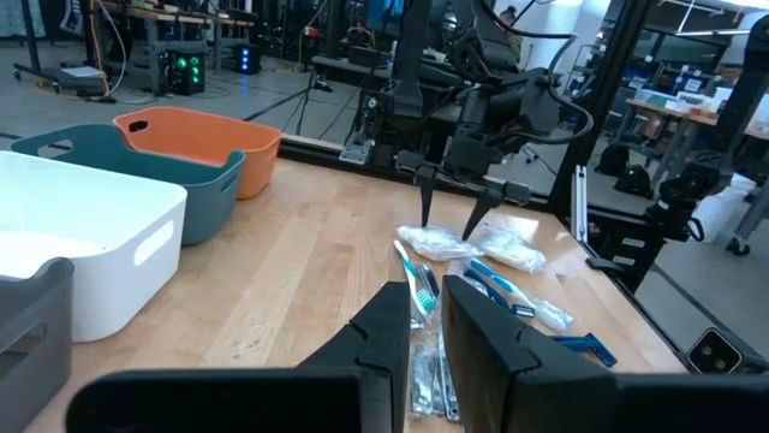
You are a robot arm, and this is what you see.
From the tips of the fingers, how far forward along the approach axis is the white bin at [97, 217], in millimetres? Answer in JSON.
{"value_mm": 263}
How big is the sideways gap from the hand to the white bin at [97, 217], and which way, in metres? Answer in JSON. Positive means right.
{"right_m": -0.30}
